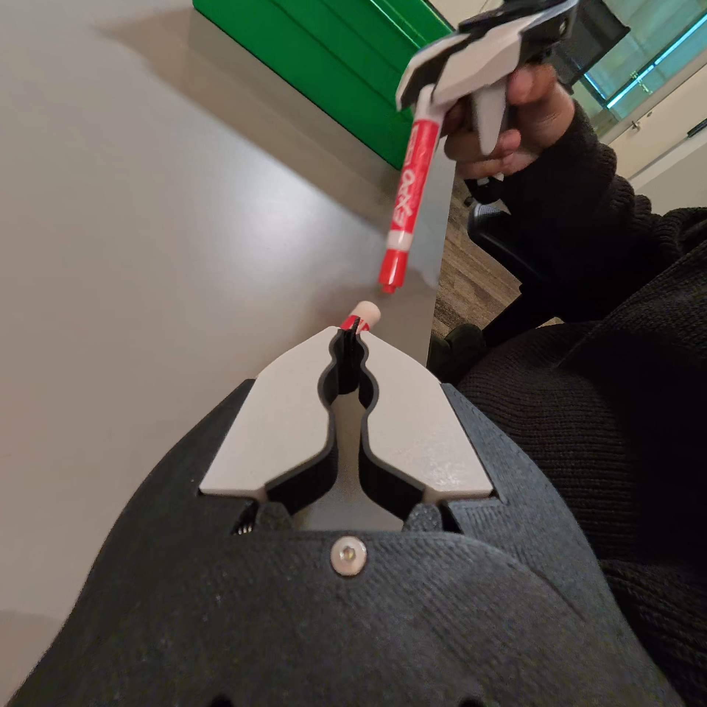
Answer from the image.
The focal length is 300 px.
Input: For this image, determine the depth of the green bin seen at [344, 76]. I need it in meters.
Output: I'd estimate 0.317 m.
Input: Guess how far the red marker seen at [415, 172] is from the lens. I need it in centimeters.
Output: Roughly 17.4 cm.
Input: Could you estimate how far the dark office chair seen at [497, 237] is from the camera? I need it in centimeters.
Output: Around 36.6 cm.
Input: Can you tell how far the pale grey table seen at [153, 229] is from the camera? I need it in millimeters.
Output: Approximately 183 mm.
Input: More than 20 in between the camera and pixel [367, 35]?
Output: No.
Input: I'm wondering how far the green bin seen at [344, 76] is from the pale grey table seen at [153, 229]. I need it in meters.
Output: roughly 0.281 m
